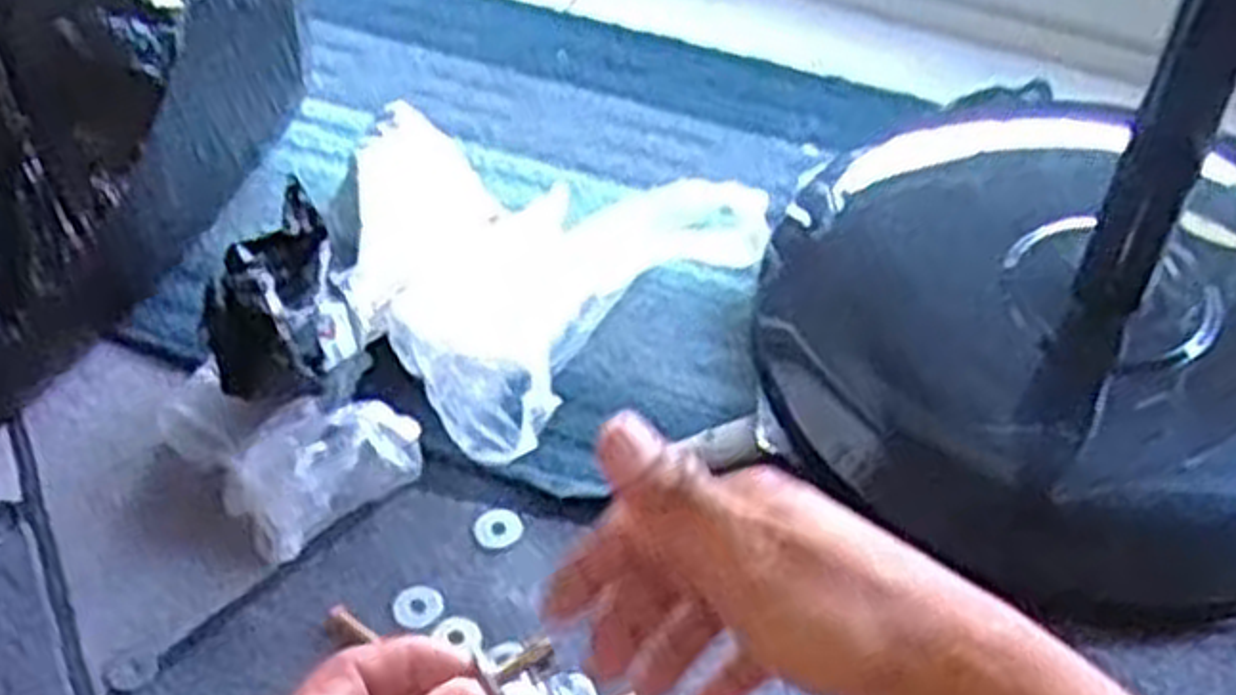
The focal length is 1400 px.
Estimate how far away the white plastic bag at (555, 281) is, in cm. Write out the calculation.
Opposite edges: (458, 448), (763, 192)
True span ≈ 22.6 cm
Apparent span = √((763 - 458)² + (448 - 192)²) = 398 px
Distance = focal length × true span / apparent span = 1400 × 22.6 / 398 = 79.5 cm
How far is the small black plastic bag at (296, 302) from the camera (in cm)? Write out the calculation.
Opposite edges: (291, 175), (290, 399)
True span ≈ 11.7 cm
Apparent span = √((291 - 290)² + (399 - 175)²) = 224 px
Distance = focal length × true span / apparent span = 1400 × 11.7 / 224 = 73.1 cm
